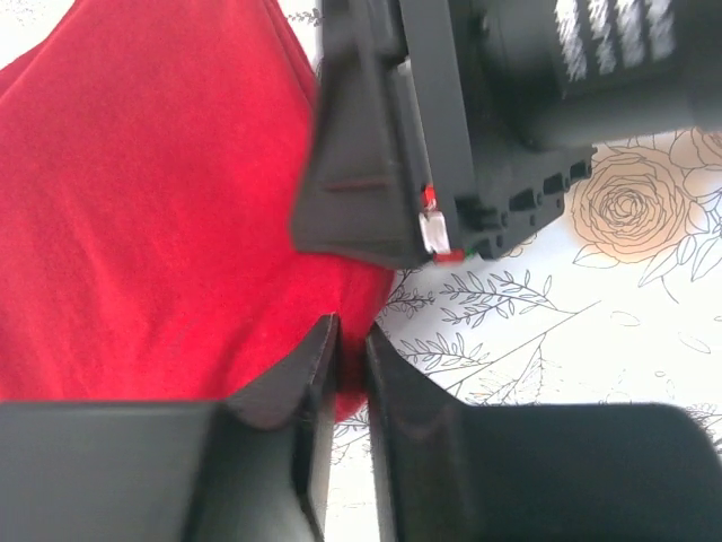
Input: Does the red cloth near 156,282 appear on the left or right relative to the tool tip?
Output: Pretty sure it's left.
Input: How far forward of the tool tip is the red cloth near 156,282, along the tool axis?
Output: Something like 40mm.
